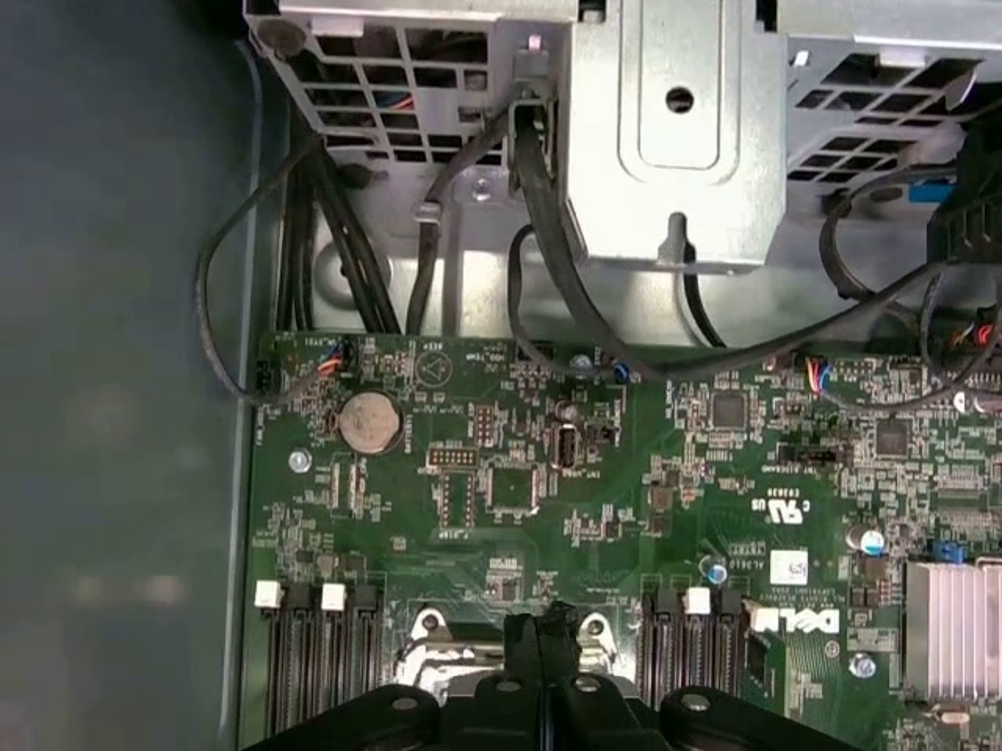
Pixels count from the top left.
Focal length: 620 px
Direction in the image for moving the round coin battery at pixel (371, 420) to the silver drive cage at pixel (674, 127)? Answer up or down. up
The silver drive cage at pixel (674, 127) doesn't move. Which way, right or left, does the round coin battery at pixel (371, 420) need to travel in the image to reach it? right
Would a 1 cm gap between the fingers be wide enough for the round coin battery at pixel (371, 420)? no
